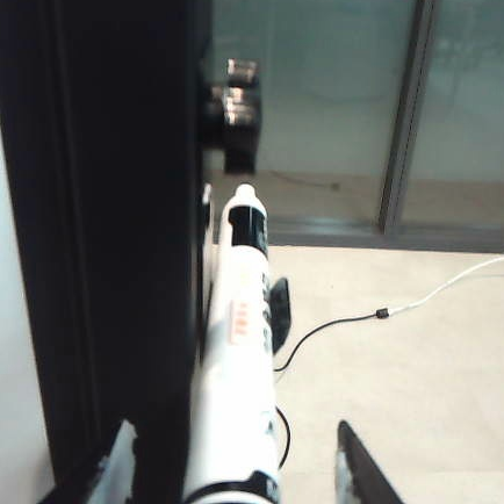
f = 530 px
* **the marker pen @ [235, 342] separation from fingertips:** 0.7in
